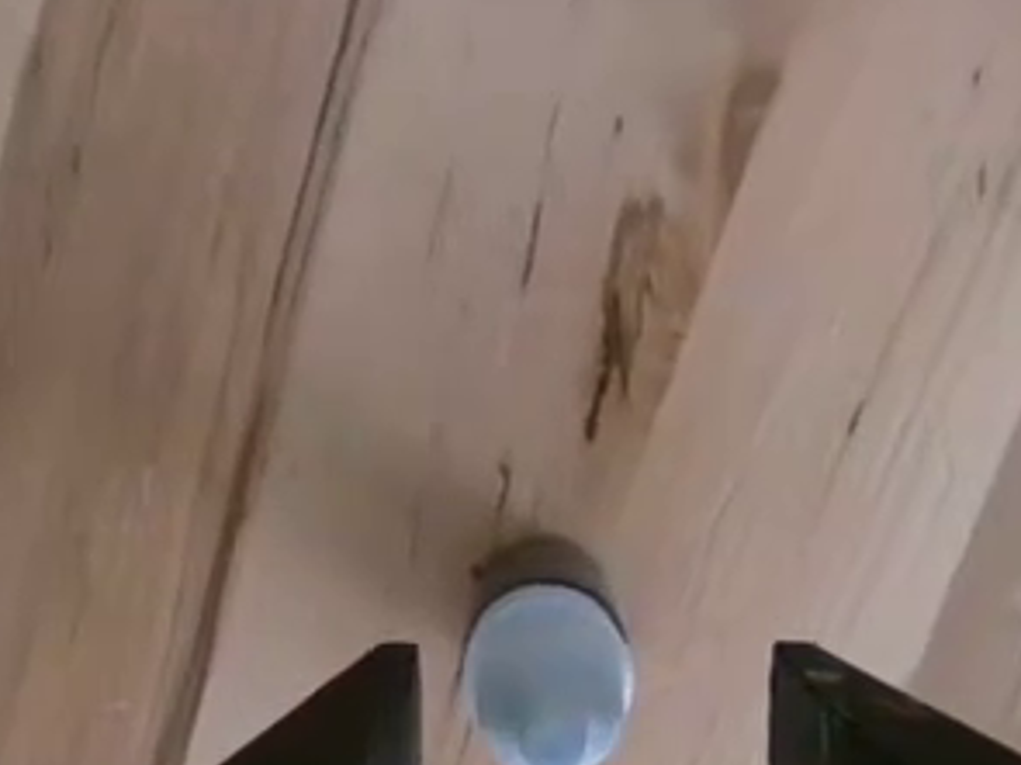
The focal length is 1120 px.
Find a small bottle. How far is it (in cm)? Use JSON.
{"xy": [545, 687], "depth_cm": 11.4}
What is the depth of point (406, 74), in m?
0.136
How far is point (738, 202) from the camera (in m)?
0.138
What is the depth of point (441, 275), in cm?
14.0
